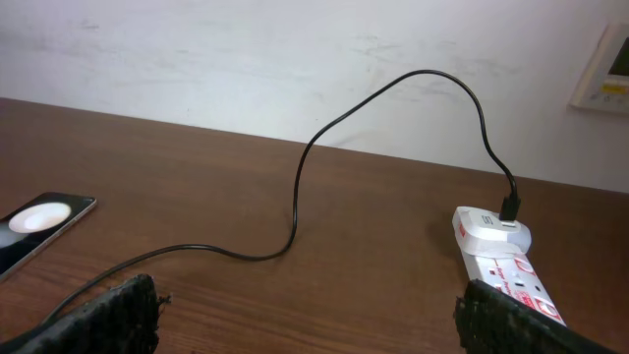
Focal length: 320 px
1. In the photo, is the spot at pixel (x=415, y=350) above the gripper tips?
No
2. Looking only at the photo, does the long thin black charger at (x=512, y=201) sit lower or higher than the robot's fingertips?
Higher
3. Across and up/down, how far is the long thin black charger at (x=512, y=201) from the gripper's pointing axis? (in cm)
21.0 cm to the right, then 9.2 cm down
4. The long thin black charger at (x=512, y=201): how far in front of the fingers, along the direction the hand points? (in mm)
Approximately 223 mm
